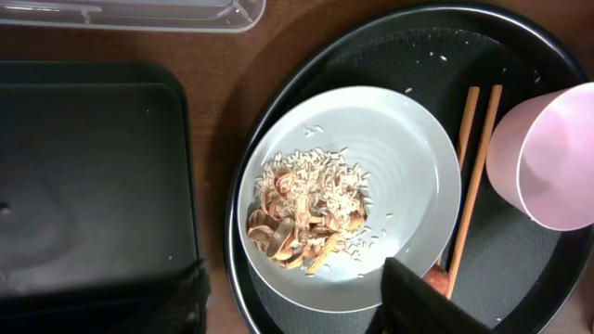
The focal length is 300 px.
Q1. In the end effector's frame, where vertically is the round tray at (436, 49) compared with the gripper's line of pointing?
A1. 51 mm up

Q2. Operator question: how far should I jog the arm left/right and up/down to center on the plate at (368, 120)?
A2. 56 mm right and 0 mm up

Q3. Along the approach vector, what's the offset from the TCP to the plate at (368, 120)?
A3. 163 mm

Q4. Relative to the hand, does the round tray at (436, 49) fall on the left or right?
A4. Right

